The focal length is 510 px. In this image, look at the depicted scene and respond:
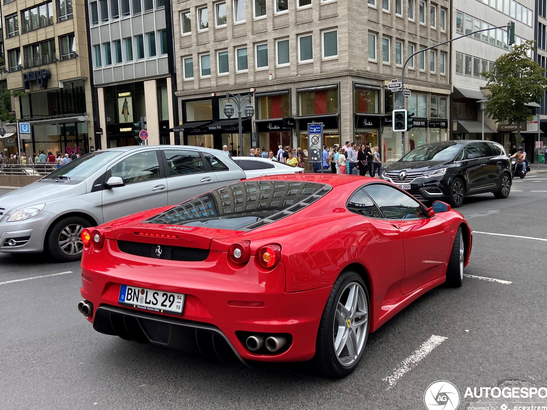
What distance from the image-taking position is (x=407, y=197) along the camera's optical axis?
191 inches

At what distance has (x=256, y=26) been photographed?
33.4 m

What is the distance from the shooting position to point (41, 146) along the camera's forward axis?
49.0m

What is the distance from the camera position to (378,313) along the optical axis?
377cm

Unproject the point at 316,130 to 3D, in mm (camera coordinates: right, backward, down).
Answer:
(1550, -18550, -2694)

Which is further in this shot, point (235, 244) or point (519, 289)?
point (519, 289)

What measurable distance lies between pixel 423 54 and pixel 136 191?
3350 centimetres

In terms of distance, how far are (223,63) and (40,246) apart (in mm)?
30654

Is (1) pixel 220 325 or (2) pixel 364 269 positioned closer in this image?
(1) pixel 220 325

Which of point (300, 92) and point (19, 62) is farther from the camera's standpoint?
point (19, 62)

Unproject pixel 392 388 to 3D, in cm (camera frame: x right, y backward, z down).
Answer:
(75, -322, 115)

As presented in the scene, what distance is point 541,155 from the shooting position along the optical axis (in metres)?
49.9

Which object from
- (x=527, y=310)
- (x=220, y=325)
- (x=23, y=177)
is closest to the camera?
(x=220, y=325)

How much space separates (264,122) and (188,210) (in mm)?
30376

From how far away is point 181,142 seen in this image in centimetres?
3922

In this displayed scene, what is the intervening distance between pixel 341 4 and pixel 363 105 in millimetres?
5979

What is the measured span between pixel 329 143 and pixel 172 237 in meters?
28.5

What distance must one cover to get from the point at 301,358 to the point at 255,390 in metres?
0.44

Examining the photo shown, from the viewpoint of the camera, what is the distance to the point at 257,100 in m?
34.1

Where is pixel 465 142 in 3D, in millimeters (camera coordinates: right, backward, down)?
(5120, -13726, -1662)

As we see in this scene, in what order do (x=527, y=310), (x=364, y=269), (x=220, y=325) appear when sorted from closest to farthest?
(x=220, y=325) < (x=364, y=269) < (x=527, y=310)

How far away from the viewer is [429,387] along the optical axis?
10.6ft

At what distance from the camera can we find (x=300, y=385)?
327 centimetres
